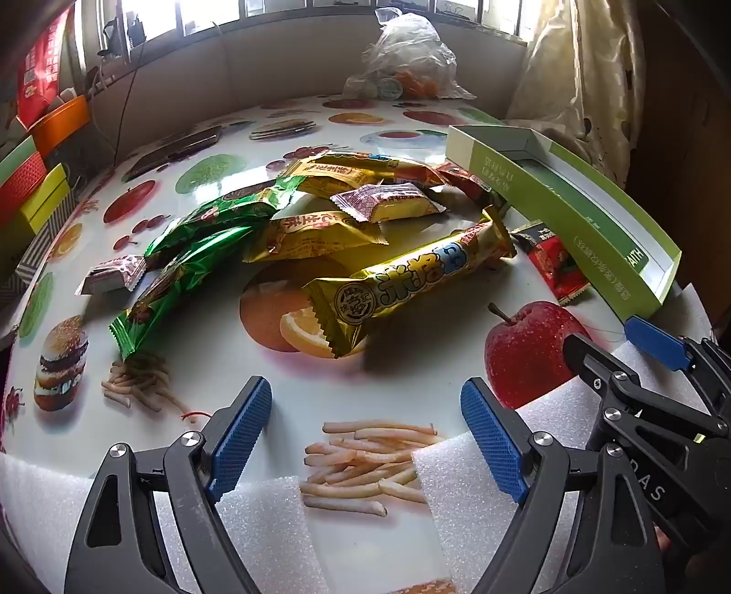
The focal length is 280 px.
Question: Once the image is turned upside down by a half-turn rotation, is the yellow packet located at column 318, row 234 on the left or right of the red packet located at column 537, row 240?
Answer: right

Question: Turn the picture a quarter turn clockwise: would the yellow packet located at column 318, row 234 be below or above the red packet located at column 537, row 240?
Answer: above

